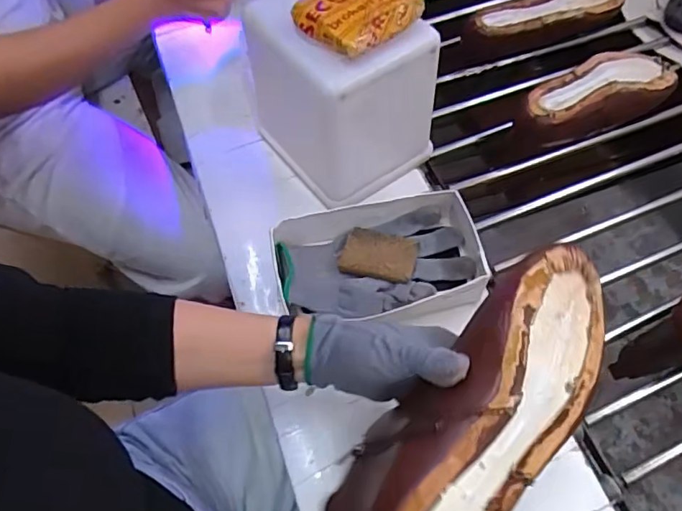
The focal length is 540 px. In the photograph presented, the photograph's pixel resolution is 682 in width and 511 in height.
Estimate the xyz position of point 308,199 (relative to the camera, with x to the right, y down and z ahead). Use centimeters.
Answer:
(-3.3, -6.1, 59.4)

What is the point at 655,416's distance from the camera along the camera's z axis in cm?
65.8

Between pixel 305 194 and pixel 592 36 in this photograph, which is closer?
pixel 305 194

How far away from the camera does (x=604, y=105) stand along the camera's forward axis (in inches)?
25.76

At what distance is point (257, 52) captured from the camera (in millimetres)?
543

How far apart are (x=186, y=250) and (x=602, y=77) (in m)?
0.581

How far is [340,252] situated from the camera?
529 millimetres

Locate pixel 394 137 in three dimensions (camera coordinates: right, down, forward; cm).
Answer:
(5.6, -12.2, 55.7)

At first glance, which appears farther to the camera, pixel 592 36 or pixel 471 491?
pixel 592 36

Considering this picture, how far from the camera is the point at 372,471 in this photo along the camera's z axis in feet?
1.188

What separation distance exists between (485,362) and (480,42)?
0.583 metres

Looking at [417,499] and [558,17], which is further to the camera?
[558,17]

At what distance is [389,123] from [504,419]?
32.2 centimetres

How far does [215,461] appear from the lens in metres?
0.541

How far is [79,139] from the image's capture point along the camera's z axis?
0.766m

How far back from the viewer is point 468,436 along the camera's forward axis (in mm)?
307

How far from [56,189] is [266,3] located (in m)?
0.401

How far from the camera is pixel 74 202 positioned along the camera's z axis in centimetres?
73.7

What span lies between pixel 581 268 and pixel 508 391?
0.349 ft

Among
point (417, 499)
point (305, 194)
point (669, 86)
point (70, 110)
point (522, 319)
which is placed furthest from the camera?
point (70, 110)

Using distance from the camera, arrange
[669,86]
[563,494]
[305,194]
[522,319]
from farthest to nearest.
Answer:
[669,86] > [305,194] > [563,494] > [522,319]

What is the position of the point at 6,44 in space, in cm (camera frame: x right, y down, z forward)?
(-33.2, -21.2, 57.1)

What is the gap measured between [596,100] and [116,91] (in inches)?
29.77
